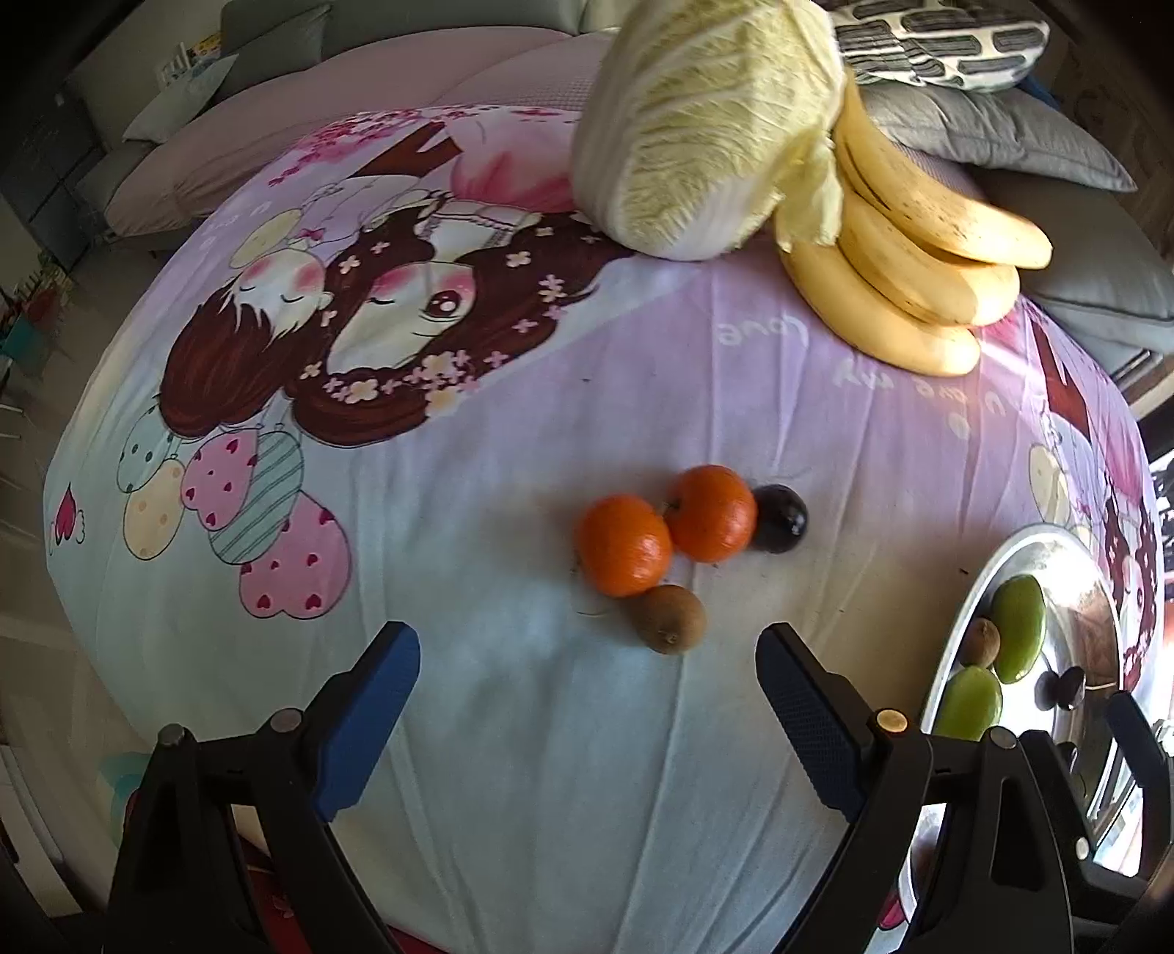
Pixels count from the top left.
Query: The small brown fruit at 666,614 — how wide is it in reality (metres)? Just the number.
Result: 0.025
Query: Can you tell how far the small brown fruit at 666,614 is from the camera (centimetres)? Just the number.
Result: 15.1
